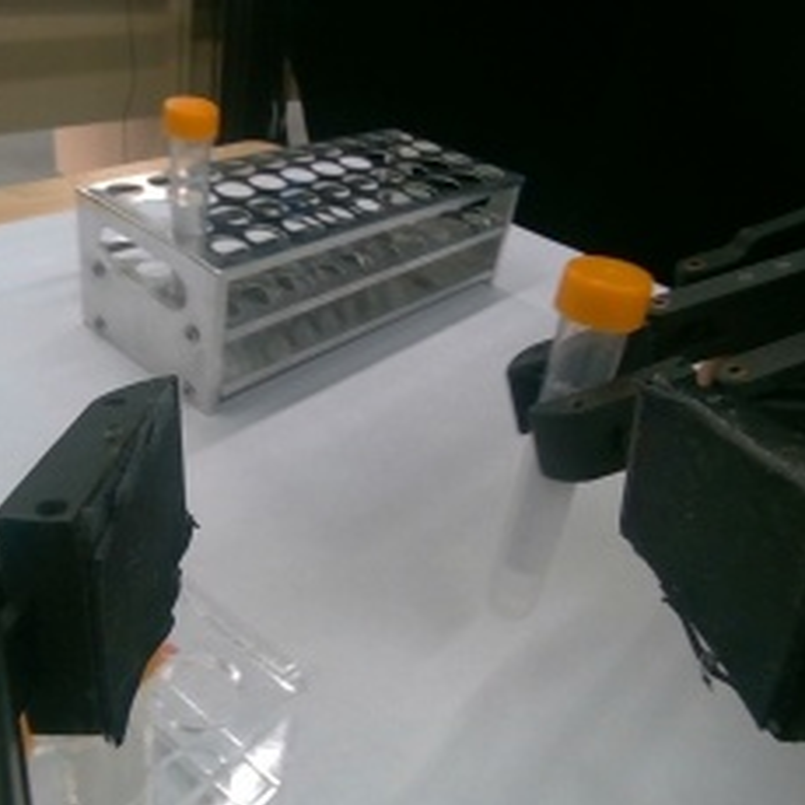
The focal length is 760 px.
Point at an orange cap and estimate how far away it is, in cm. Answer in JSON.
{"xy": [603, 292], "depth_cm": 17.5}
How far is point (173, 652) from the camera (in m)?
0.167
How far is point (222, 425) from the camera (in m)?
0.346
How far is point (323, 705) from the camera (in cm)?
23.8
